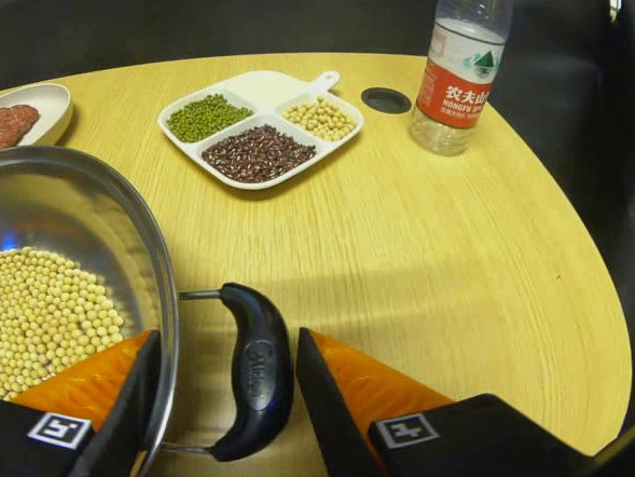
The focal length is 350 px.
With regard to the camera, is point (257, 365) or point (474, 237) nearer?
point (257, 365)

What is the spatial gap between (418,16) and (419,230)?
414 mm

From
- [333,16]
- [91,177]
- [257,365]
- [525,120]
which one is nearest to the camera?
[257,365]

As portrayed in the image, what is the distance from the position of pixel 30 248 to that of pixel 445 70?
0.343 m

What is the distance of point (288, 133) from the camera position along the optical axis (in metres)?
0.282

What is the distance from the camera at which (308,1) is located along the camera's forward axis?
0.379 meters

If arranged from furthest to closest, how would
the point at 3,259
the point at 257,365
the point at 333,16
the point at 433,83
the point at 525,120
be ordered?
the point at 525,120
the point at 333,16
the point at 433,83
the point at 3,259
the point at 257,365

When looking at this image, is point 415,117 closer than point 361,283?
No

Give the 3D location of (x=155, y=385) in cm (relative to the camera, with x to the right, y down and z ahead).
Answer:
(-5.4, 6.3, 10.6)

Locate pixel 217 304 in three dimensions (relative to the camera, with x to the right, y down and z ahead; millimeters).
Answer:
(-57, 46, 196)

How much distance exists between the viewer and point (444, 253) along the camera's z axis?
0.754 ft

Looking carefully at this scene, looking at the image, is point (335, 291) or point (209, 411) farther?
point (335, 291)

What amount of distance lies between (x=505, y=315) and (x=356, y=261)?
4.39 inches

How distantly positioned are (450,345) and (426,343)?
0.016m

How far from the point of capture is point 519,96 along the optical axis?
50.9 cm

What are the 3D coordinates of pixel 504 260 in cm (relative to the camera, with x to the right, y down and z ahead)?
(13.7, 2.2, 22.7)

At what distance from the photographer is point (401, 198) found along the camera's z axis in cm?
26.0

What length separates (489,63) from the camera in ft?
0.698

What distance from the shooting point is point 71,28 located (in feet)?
1.077

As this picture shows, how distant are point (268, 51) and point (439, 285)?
1.420 feet

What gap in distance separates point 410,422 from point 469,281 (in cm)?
15.9

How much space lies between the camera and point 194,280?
0.673 ft

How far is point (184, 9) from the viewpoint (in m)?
0.356
